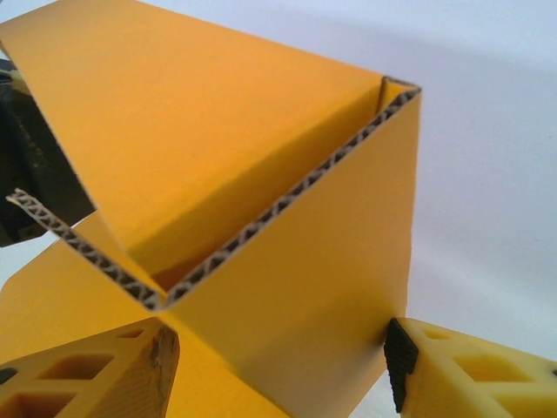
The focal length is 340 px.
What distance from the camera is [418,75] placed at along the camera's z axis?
28.2 cm

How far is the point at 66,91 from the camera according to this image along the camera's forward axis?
0.260ft

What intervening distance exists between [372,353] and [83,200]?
14.1cm

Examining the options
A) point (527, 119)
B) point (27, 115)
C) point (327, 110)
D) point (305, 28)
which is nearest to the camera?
point (327, 110)

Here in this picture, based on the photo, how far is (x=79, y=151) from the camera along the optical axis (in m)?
0.062

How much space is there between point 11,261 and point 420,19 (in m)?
0.456

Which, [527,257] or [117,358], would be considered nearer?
[117,358]

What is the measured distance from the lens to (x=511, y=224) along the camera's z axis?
0.756 ft

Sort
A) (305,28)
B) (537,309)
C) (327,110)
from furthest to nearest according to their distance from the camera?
1. (305,28)
2. (537,309)
3. (327,110)

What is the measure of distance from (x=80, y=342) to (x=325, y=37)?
0.323 meters

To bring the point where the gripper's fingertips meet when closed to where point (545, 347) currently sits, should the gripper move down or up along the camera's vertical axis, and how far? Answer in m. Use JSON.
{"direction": "down", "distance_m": 0.049}

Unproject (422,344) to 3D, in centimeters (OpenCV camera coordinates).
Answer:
(3.1, 3.0, 7.4)

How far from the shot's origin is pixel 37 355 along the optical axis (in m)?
0.070

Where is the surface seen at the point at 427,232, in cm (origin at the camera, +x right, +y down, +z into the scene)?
(10.6, 1.7, 24.3)

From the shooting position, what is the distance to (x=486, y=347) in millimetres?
73

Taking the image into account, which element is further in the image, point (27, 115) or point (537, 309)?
point (537, 309)

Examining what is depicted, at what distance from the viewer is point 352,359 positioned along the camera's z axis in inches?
3.53

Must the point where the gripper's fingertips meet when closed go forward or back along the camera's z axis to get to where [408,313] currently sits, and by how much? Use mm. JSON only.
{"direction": "forward", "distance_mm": 137}

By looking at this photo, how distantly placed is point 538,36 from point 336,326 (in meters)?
0.315

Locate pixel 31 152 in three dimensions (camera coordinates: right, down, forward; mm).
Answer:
(-100, -22, 135)

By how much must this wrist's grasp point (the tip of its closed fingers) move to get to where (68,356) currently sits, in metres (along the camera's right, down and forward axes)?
(-0.046, -0.005, -0.023)

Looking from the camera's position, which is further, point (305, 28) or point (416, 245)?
point (305, 28)

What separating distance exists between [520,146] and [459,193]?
5.5cm

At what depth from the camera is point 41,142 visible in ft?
0.444

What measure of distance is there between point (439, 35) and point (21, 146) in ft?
1.021

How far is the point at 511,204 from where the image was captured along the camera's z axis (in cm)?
23.4

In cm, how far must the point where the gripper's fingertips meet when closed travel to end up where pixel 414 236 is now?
17.9
